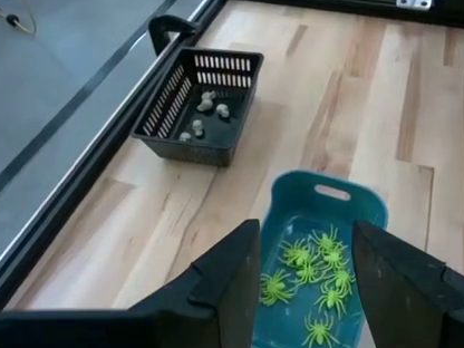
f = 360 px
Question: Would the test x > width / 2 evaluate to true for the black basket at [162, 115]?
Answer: No.

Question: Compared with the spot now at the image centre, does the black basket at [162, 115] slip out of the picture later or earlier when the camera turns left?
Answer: Later.

